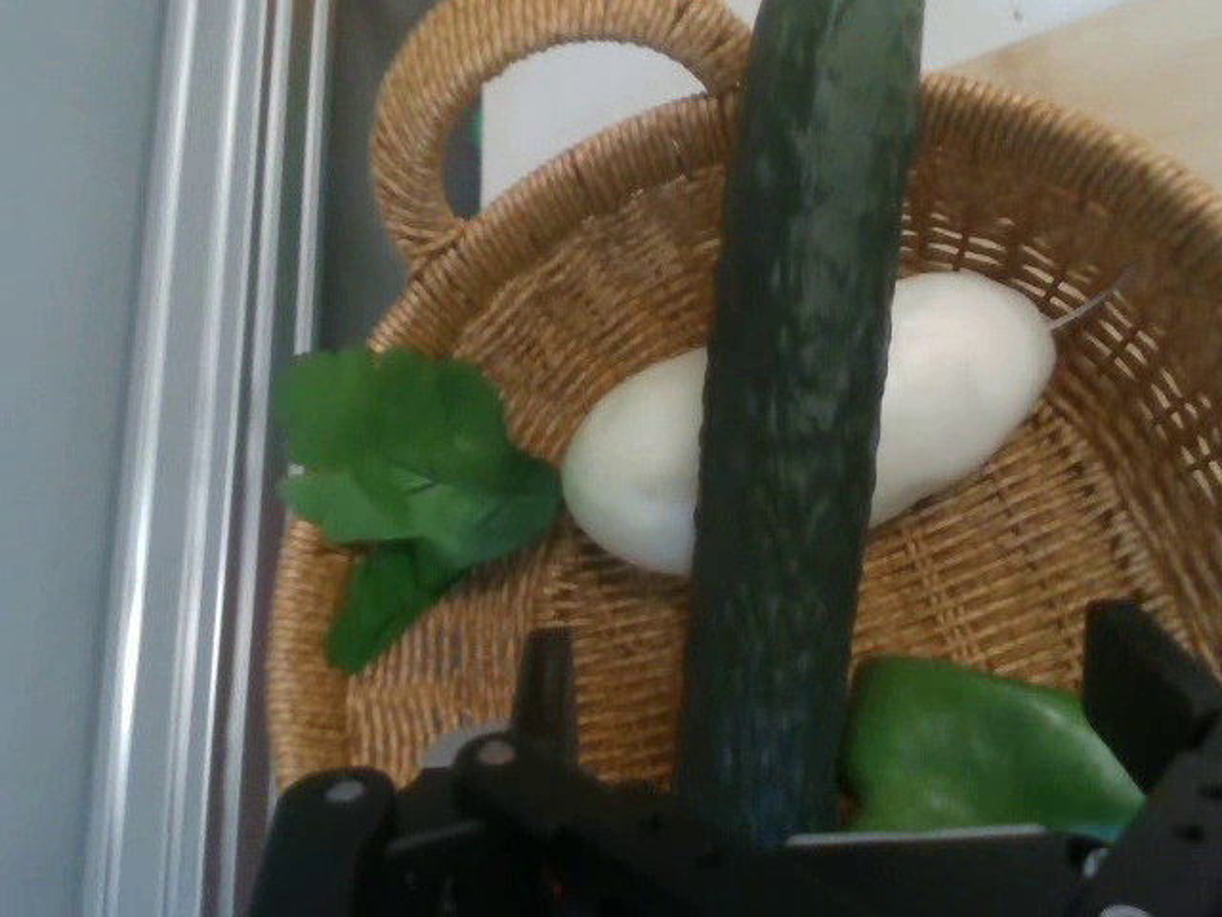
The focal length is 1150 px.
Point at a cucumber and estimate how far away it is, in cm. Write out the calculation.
Pixel: (816, 176)
Edges: (705, 406), (877, 427)
Size in pixels = √((877 - 705)² + (427 - 406)²) = 173 px
Actual size ≈ 3.7 cm
Depth = focal length · actual size / size in pixels = 1150 · 3.7 / 173 = 24.6 cm
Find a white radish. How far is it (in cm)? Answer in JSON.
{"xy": [974, 352], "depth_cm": 27.3}
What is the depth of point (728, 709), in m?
0.24
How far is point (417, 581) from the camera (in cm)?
33.0
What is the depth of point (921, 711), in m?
0.25
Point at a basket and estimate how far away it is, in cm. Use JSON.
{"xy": [575, 285], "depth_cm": 33.8}
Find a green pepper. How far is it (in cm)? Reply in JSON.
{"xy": [951, 746], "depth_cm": 24.7}
